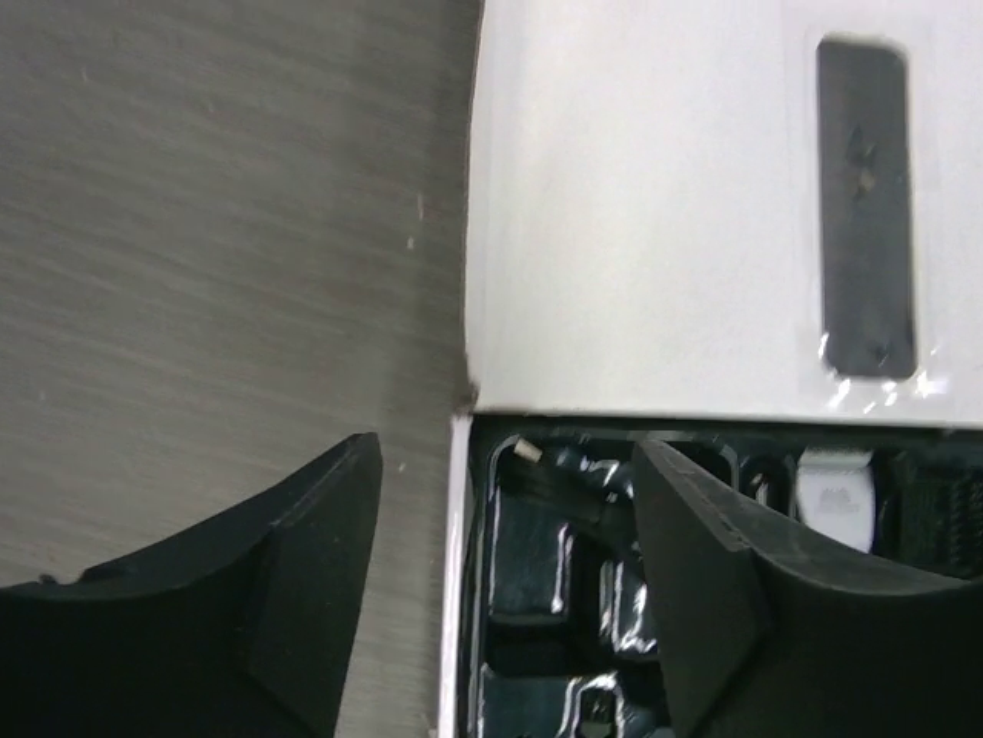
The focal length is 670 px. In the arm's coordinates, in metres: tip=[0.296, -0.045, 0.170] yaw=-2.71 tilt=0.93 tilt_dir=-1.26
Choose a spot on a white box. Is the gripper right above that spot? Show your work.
White box: pixel (644, 206)
Where the gripper would land: (460, 433)
Gap right in the picture ≈ 0.071 m
Gap up in the picture ≈ 0.090 m
Picture right, in the arm's axes = (cos(yaw), sin(yaw)) = (cos(-2.71), sin(-2.71)) = (-0.908, -0.418)
Picture up, in the arm's axes = (-sin(yaw), cos(yaw)) = (0.418, -0.908)
Move = gap right · picture right + gap up · picture up = 0.071 · (-0.908, -0.418) + 0.090 · (0.418, -0.908) = (-0.027, -0.111) m
Goal = tip + move = (0.296, -0.045) + (-0.027, -0.111) = (0.269, -0.156) m
Length of the move = √((-0.027)² + (-0.111)²) = 0.114 m
Lined up (within 0.02 m)? 0.114 ≥ 0.02, so no
